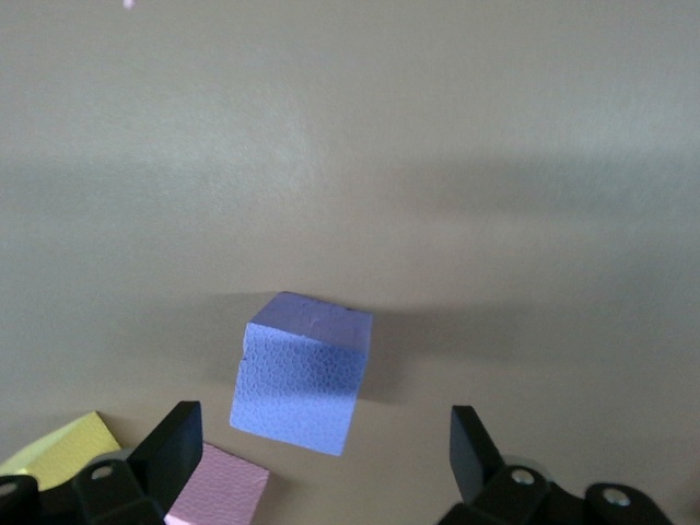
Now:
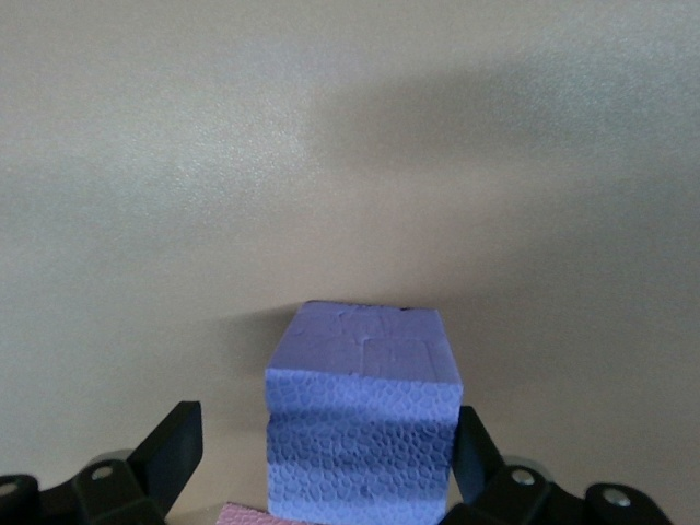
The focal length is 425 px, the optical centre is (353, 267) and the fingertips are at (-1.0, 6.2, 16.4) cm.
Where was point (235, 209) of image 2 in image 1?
[243, 218]
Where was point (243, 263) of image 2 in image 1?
[241, 256]
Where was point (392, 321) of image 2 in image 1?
[337, 314]
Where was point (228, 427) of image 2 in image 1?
[205, 376]
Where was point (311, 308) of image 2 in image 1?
[283, 296]
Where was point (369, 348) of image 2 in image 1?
[316, 325]
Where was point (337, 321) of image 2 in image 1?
[300, 307]
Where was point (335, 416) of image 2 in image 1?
[285, 361]
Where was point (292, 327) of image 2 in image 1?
[268, 304]
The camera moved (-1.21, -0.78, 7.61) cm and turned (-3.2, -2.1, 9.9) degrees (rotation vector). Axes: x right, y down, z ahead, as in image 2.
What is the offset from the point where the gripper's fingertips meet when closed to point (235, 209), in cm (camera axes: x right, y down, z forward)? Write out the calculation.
In image 1: (243, 218)
Lens distortion: small
Corrected for the turn = (243, 218) rotated by (3.2, 2.1, -9.9) degrees = (250, 213)
Disparity in x = 250 − 235 = 15 px
Pixels from centre = 250 − 353 = -103 px
Depth = (focal length × move right − pixels from centre × move ahead) ÷ disparity = (425 × (-1.21) − (-103) × 7.61) ÷ 15 = (-514.25 − (-783.83)) ÷ 15 = 269.58 ÷ 15 = 18.0 cm
Right of the camera = (x − centre x) × depth ÷ focal length = (235 − 353) × 18.0 ÷ 425 = -5.0 cm
Down from the camera = (y − centre y) × depth ÷ focal length = (209 − 267) × 18.0 ÷ 425 = -2.5 cm
Offset = (right, down, depth) − fingertips = (-5.0, -2.5, 18.0) − (-1.0, 6.2, 16.4) = (-4.0, -8.7, 1.6) cm
Between the fingers? no
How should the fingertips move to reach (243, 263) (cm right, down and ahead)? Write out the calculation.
In image 1: (241, 256)
Lens distortion: small, but there's too little parallax to triangulate reliably
Depth by eye ≈ 18.2 cm
Right of the camera = (x − centre x) × depth ÷ focal length = (243 − 353) × 18.2 ÷ 425 = -4.7 cm
Down from the camera = (y − centre y) × depth ÷ focal length = (263 − 267) × 18.2 ÷ 425 = -0.2 cm
Offset = (right, down, depth) − fingertips = (-4.7, -0.2, 18.2) − (-1.0, 6.2, 16.4) = (-3.7, -6.4, 1.8) cm
Between the fingers? no
